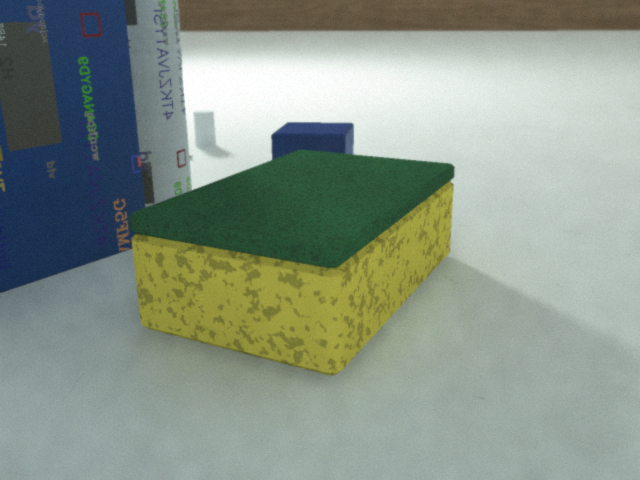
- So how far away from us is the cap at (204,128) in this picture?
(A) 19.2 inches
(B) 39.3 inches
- (A) 19.2 inches
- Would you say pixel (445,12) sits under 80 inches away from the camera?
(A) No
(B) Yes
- (A) No
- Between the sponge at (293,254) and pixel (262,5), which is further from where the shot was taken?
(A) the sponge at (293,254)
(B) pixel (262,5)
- (B) pixel (262,5)
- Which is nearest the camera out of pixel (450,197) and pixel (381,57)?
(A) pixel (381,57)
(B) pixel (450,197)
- (B) pixel (450,197)
